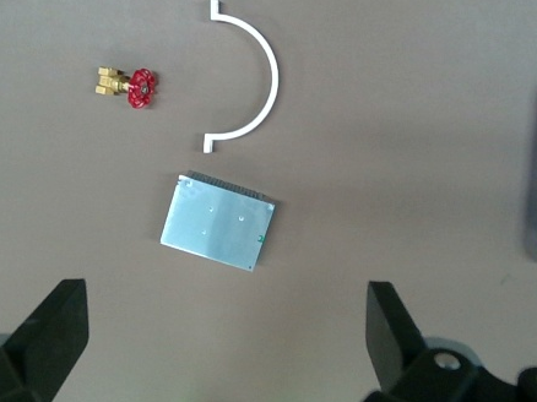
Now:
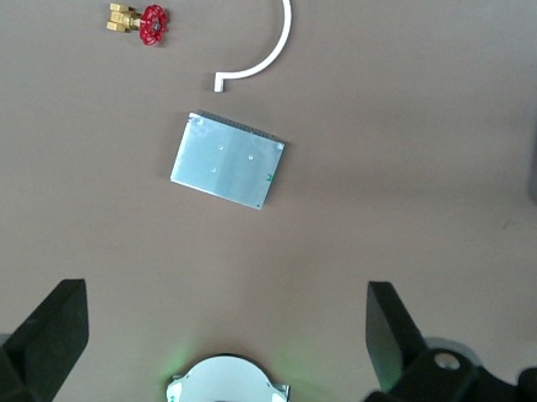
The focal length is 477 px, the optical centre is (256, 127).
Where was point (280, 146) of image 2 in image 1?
[270, 206]
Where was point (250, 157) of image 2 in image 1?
[241, 218]
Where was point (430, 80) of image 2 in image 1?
[420, 136]
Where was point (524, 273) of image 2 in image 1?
[525, 331]
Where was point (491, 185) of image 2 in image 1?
[485, 240]
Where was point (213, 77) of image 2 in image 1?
[202, 139]
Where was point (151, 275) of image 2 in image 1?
[142, 340]
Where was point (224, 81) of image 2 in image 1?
[214, 142]
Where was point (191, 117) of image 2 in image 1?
[181, 179]
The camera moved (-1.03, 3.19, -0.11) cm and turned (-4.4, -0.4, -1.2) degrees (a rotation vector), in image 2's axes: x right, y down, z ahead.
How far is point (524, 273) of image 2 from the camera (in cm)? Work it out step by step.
In image 1: (525, 331)
Lens distortion: small
Corrected for the turn = (525, 331) rotated by (4.4, 0.4, 1.2) degrees = (518, 295)
Parallax in y = 295 − 273 = 22 px
Pixels from centre = 295 − 127 = 168 px
Depth = (focal length × move down − pixels from centre × move ahead) ÷ parallax = (477 × 3.19 − 168 × (-0.11)) ÷ 22 = (1521.63 − (-18.48)) ÷ 22 = 1540.11 ÷ 22 = 70.0 cm
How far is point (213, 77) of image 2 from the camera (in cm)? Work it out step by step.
In image 1: (202, 139)
Lens distortion: small
Corrected for the turn = (202, 139) rotated by (4.4, 0.4, 1.2) degrees = (205, 101)
Parallax in y = 101 − 77 = 24 px
Pixels from centre = 101 − 127 = -26 px
Depth = (focal length × move down − pixels from centre × move ahead) ÷ parallax = (477 × 3.19 − (-26) × (-0.11)) ÷ 24 = (1521.63 − 2.86) ÷ 24 = 1518.77 ÷ 24 = 63.3 cm
